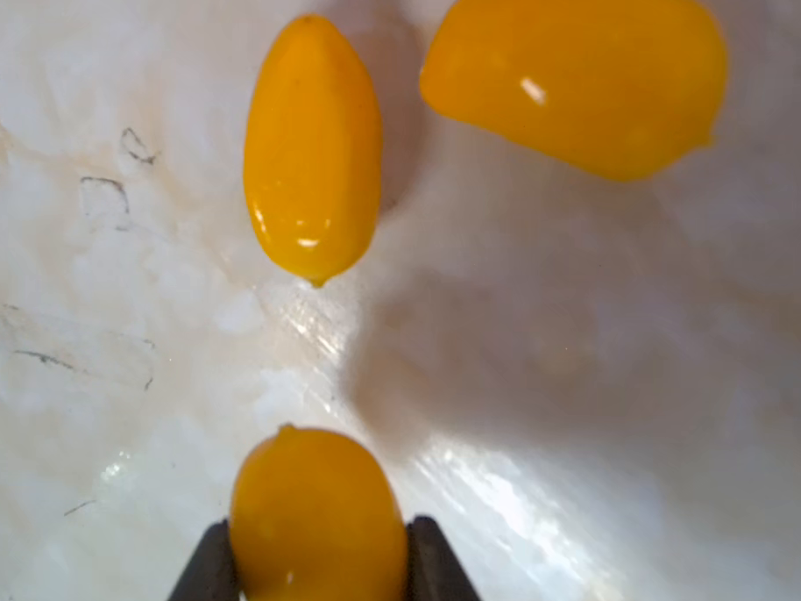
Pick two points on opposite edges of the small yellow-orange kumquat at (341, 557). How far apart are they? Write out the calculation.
Real span ≈ 2.5 cm
Endpoints: (234, 557), (407, 557)
Apparent span = 407 - 234 = 173 px
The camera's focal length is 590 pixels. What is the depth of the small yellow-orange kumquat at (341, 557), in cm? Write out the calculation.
Depth = focal length · real span / apparent span = 590 · 2.5 / 173 = 8.5 cm
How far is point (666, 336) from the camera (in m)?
0.096
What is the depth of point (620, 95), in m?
0.075
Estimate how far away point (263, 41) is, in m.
0.110
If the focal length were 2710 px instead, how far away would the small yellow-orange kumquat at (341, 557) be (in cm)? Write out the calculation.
Depth = focal length · real span / apparent span = 2710 · 2.5 / 173 = 39.2 cm
